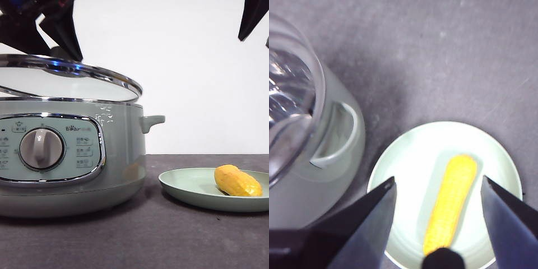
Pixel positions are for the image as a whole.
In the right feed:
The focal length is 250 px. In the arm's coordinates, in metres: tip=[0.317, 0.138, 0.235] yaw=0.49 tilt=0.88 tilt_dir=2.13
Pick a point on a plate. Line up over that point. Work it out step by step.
Plate: pixel (502, 162)
Spot straight below the gripper: (449, 232)
Offset right in the picture ≈ 0.072 m
Offset up in the picture ≈ 0.090 m
Picture right, in the arm's axes = (cos(yaw), sin(yaw)) = (cos(0.49), sin(0.49)) = (0.882, 0.471)
Picture up, in the arm's axes = (-sin(yaw), cos(yaw)) = (-0.471, 0.882)
Move = offset right × picture right + offset up × picture up = 0.072 × (0.882, 0.471) + 0.090 × (-0.471, 0.882) = (0.021, 0.113) m
New position = tip + move = (0.317, 0.138) + (0.021, 0.113) = (0.338, 0.251) m
Length of the move = √(0.021² + 0.113²) = 0.115 m
Lined up before moving (within 0.02 m)? 0.115 ≥ 0.02, so no
